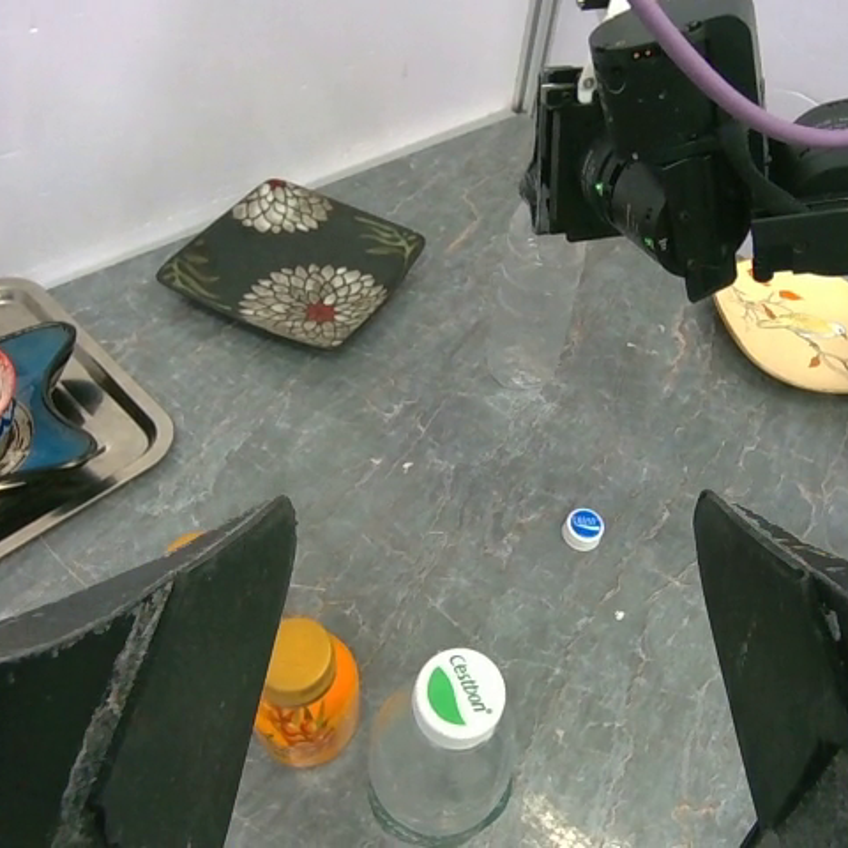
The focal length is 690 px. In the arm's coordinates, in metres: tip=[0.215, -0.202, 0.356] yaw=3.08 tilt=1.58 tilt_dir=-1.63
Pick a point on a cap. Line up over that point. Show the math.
Cap: pixel (460, 688)
Going straight down, the gripper lands at: (452, 695)
Offset right in the image: about 0.003 m
Offset up in the image: about 0.002 m
Image right, in the arm's axes = (cos(yaw), sin(yaw)) = (cos(3.08), sin(3.08)) = (-0.998, 0.062)
Image up, in the arm's axes = (-sin(yaw), cos(yaw)) = (-0.062, -0.998)
Move = offset right * image right + offset up * image up = 0.003 * (-0.998, 0.062) + 0.002 * (-0.062, -0.998) = (-0.003, -0.002) m
New position = tip + move = (0.215, -0.202) + (-0.003, -0.002) = (0.212, -0.204) m
Distance to move = sqrt((-0.003)^2 + (-0.002)^2) = 0.004 m
Lined up already (within 0.02 m)? 0.004 < 0.02, so yes
